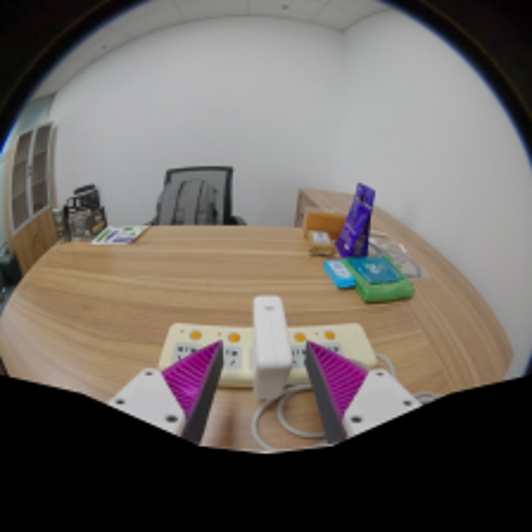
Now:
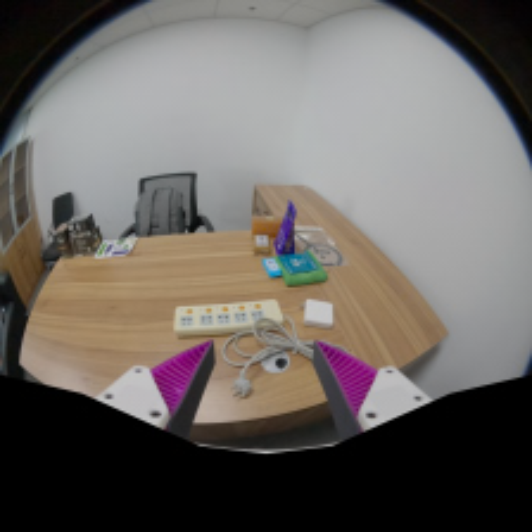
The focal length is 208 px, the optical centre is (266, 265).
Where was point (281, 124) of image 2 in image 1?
[326, 127]
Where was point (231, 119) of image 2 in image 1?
[273, 118]
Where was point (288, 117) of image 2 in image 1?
[333, 120]
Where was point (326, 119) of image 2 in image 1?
[376, 119]
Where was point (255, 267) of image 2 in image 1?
[314, 272]
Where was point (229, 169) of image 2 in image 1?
[269, 173]
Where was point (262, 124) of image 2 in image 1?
[306, 125]
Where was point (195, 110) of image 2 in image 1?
[233, 105]
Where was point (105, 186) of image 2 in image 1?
[131, 181]
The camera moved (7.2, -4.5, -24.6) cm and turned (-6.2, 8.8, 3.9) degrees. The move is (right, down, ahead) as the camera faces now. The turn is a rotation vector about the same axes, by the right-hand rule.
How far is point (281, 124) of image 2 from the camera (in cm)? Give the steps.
Match in image 1: (326, 127)
Lens distortion: too large to triangulate
Estimated depth ≈ 154.3 cm
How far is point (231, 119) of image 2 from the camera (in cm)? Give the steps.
Match in image 1: (273, 118)
Lens distortion: too large to triangulate
Estimated depth ≈ 141.5 cm
